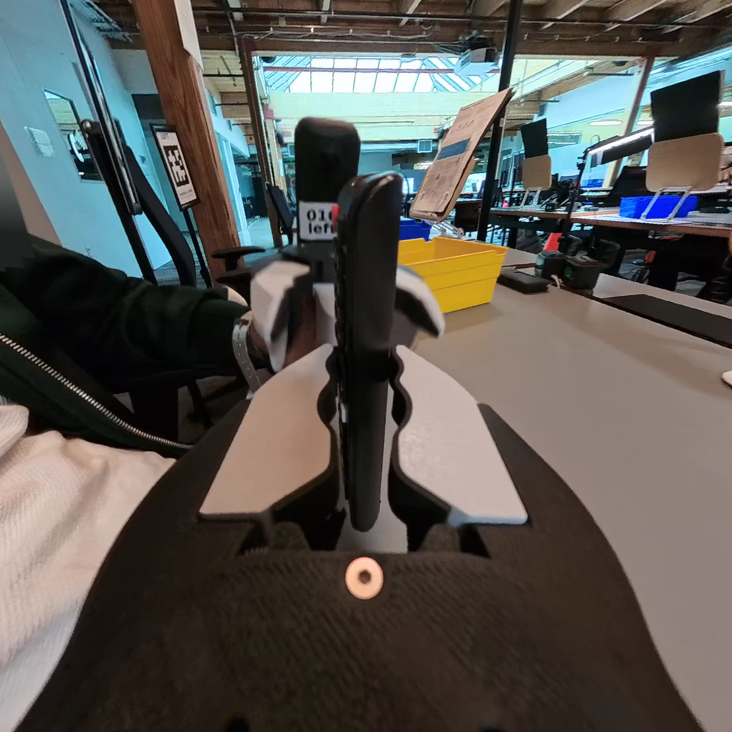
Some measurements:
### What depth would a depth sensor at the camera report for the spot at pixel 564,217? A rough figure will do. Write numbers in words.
Two hundred seven centimetres.

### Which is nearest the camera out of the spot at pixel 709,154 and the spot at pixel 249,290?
The spot at pixel 249,290.

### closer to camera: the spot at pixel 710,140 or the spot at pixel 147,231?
The spot at pixel 710,140.

